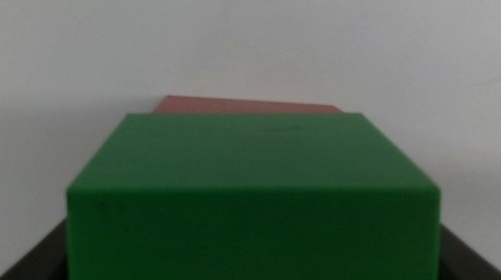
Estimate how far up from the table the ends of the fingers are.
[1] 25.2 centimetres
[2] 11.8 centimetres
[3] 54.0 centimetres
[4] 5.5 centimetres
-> 4
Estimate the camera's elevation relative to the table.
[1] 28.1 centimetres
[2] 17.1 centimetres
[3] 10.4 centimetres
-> 2
